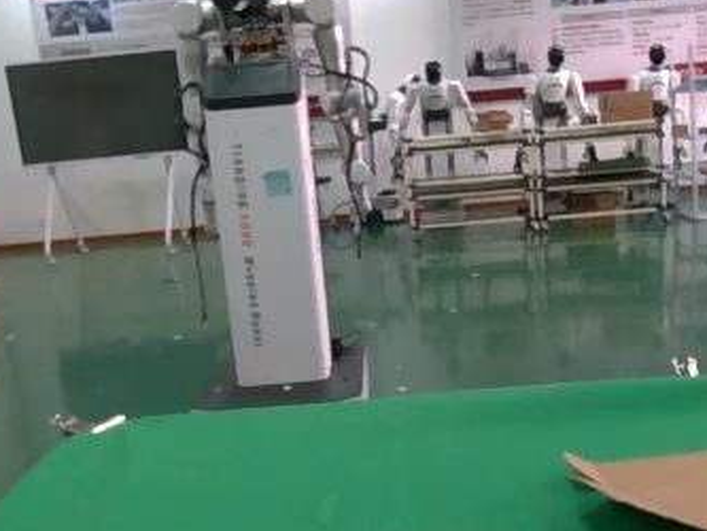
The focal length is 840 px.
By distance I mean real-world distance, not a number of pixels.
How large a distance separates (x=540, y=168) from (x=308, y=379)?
3348 mm

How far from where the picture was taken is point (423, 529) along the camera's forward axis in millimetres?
630

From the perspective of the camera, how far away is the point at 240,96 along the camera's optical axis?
2.804 meters

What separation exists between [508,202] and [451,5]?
5.652ft

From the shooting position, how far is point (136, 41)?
672.5cm

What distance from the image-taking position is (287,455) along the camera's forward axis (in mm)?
789

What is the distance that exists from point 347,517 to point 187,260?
5.421m

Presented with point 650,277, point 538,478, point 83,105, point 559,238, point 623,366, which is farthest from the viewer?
point 83,105

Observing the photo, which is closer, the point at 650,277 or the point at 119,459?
the point at 119,459

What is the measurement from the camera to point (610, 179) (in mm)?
5806

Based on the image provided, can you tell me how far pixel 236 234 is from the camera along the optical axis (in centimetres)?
286.5

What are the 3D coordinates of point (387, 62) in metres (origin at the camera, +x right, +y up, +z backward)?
(0.273, 1.582, -6.719)

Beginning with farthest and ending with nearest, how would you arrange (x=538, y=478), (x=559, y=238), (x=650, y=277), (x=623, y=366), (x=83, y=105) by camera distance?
(x=83, y=105), (x=559, y=238), (x=650, y=277), (x=623, y=366), (x=538, y=478)

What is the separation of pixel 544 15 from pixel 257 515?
6.457m

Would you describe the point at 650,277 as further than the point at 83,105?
No

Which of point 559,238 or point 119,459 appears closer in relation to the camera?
point 119,459

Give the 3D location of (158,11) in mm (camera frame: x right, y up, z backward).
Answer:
(-1512, 1958, -6693)

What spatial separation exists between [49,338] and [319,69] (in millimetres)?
2285

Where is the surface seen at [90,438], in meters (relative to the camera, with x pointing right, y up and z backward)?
(-0.274, -0.181, -0.862)

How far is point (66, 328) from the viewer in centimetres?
448.4

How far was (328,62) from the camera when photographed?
2.878m

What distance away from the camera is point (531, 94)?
5.968 metres

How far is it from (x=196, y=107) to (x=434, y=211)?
3449 mm
